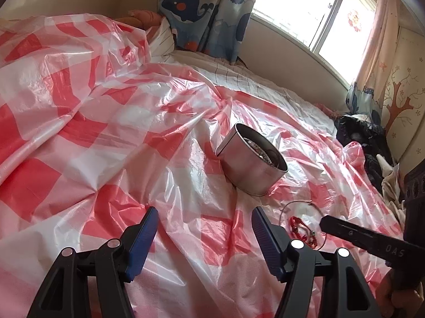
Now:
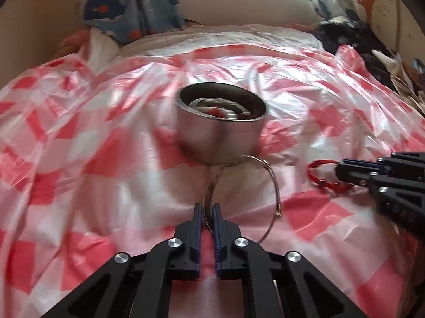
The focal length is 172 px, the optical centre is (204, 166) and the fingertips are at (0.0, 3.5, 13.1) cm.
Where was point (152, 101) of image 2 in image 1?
[206, 119]
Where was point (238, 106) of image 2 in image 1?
[266, 156]
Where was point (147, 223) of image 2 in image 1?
[190, 208]
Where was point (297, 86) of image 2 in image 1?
[305, 160]
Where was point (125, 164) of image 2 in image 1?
[176, 155]
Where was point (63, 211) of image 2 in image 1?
[104, 161]
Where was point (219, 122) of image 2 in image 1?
[261, 162]
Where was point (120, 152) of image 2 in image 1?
[179, 145]
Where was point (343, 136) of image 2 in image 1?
[325, 209]
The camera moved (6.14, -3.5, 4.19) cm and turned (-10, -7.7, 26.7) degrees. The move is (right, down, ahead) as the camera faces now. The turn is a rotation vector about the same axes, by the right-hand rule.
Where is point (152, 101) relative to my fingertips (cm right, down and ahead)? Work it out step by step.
Same point in image 1: (206, 119)
Lens distortion: too large to triangulate
Depth by eye ~ 20.8 cm
Right of the camera ~ -6.8 cm
Down from the camera ~ -8.4 cm
Offset = (right, down, depth) - fingertips = (-6.8, -8.4, 20.8) - (0.0, 3.5, 13.1) = (-6.8, -11.9, 7.7) cm
Is that point where the fingertips would close? no
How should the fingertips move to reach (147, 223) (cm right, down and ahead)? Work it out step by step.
Same point in image 1: (190, 208)
Lens distortion: small
Without the rotation = (190, 208) rotated by (10, 7.7, -26.7) degrees = (226, 175)
Disparity in x = 226 - 147 = 79 px
Pixels from centre = 226 - 204 = 22 px
Depth = (focal length * move right - pixels from centre * move ahead) / disparity = (172 * 6.14 - 22 * 4.19) / 79 = (1056.08 - 92.18) / 79 = 963.9 / 79 = 12.2 cm
Right of the camera ~ -4.3 cm
Down from the camera ~ 4.5 cm
Offset = (right, down, depth) - fingertips = (-4.3, 4.5, 12.2) - (0.0, 3.5, 13.1) = (-4.3, 1.0, -0.9) cm
Is that point where the fingertips would close? maybe
